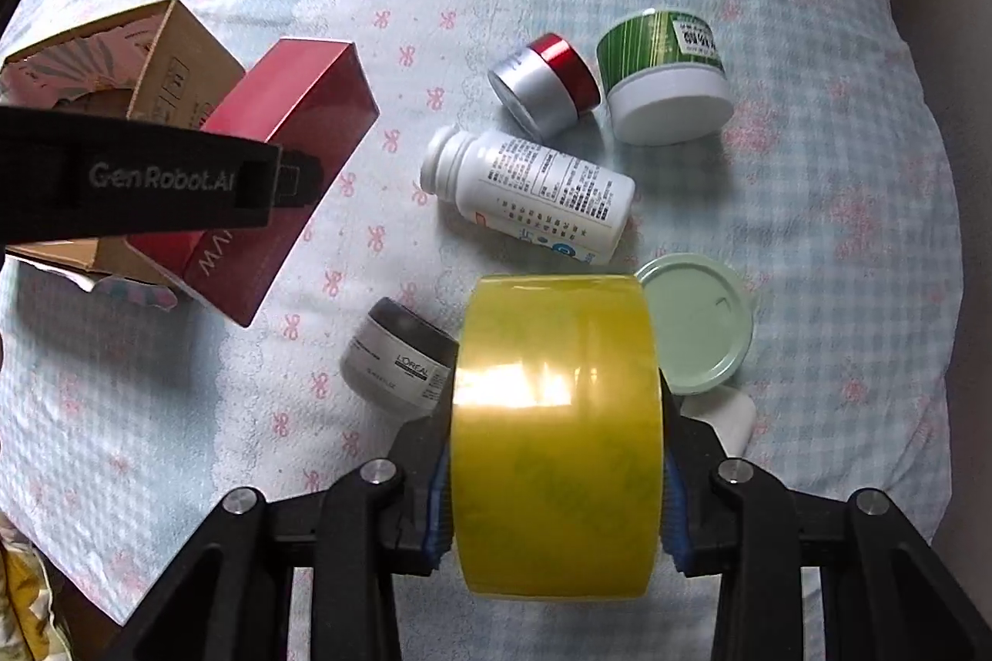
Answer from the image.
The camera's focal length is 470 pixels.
Is the white bottle at (x=531, y=192) too wide for the fingers, given they open to 10 centimeters?
Answer: no
Is the white bottle at (x=531, y=192) at a smaller or larger distance from the camera than the cardboard box at (x=304, y=98)? Say closer or farther.
Answer: farther
In relation to the cardboard box at (x=304, y=98), is the white bottle at (x=531, y=192) right or left in the image?
Answer: right
